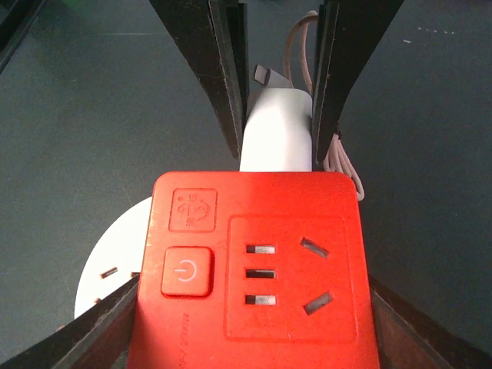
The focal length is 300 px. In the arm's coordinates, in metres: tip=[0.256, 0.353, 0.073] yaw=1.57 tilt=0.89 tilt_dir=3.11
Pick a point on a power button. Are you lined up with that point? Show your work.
Power button: at (187, 264)
Going straight down, the gripper lands at: (251, 290)
Gap right in the picture ≈ -0.017 m
Gap up in the picture ≈ 0.003 m
Picture right, in the arm's axes = (cos(yaw), sin(yaw)) = (cos(1.57), sin(1.57)) = (0.001, 1.000)
Picture up, in the arm's axes = (-sin(yaw), cos(yaw)) = (-1.000, 0.001)
Move = gap right · picture right + gap up · picture up = -0.017 · (0.001, 1.000) + 0.003 · (-1.000, 0.001) = (-0.003, -0.017) m
Goal = tip + move = (0.256, 0.353) + (-0.003, -0.017) = (0.253, 0.336) m
Distance to move = √((-0.003)² + (-0.017)²) = 0.017 m
Lined up (within 0.02 m)? 0.017 < 0.02, so yes
